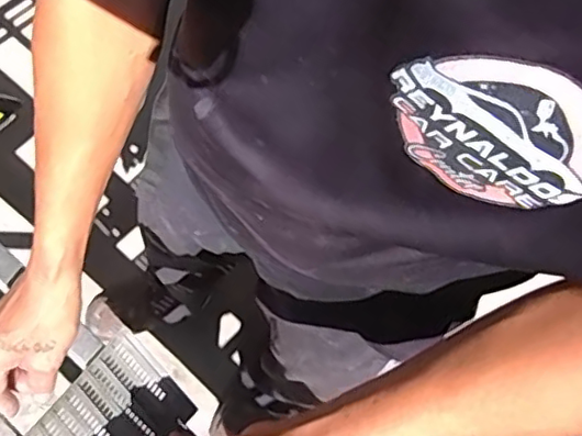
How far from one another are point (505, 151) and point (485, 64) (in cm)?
4.1

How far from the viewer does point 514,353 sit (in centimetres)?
39.9

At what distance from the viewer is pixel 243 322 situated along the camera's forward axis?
142.0cm

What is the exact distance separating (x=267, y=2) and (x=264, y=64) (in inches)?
1.58

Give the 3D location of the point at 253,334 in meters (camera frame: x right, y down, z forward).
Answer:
(-0.089, 0.252, 1.407)

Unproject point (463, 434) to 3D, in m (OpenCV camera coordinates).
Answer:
(0.100, 0.129, 0.407)

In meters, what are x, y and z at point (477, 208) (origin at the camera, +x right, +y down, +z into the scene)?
(0.078, -0.004, 0.294)

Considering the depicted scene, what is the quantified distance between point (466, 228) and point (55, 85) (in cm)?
28.0

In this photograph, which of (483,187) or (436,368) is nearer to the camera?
(483,187)

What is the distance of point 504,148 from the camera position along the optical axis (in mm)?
260

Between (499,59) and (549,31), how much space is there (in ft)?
0.06

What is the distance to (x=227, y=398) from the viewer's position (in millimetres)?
1339

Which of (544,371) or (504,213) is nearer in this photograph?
(504,213)

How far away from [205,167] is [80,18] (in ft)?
0.41

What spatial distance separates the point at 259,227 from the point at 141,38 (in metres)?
0.15

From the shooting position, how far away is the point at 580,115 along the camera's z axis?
0.24 meters

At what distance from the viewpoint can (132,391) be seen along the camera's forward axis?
0.57 metres

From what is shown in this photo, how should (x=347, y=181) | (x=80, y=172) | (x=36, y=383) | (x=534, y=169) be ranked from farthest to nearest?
(x=36, y=383)
(x=80, y=172)
(x=347, y=181)
(x=534, y=169)

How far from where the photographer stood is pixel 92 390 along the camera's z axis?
56.5 centimetres

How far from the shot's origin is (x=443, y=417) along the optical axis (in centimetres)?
40.6

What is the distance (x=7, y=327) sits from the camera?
1.554ft

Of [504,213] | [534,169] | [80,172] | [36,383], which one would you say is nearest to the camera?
[534,169]

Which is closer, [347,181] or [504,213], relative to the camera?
[504,213]
